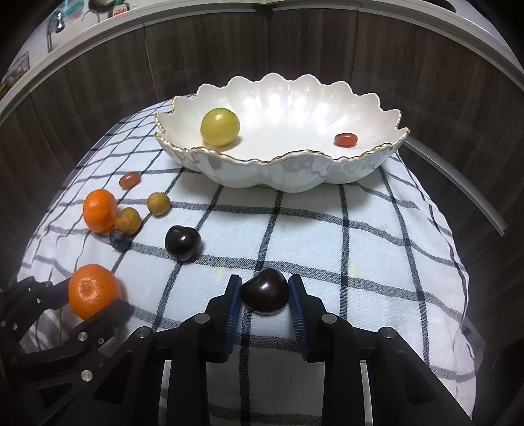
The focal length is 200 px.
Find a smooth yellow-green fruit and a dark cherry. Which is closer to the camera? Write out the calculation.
Smooth yellow-green fruit: at (221, 125), depth ≈ 20.2 cm
Dark cherry: at (266, 293), depth ≈ 10.8 cm
Depths: 10.8 < 20.2
Answer: dark cherry
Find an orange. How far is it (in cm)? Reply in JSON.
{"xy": [101, 210], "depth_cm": 14.3}
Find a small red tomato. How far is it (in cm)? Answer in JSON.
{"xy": [343, 139], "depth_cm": 21.7}
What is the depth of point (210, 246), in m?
0.15
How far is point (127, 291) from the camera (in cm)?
12.7
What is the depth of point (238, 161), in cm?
12.0
